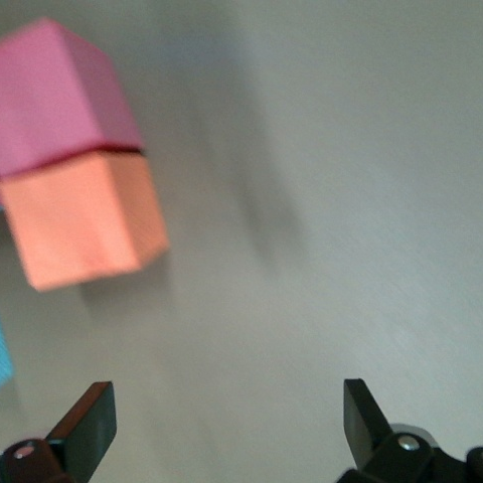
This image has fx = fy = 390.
Looking at the gripper camera image, is the orange block @ (85, 215) wider than 0.06m? Answer: yep
As the camera sees it, how much left or right, up or down, and forward or back does the orange block @ (85, 215) need to travel to get to the crimson block @ (39, 95)? [m] Roughly is fine. Answer: left: 0.02 / up: 0.06 / back: 0.01
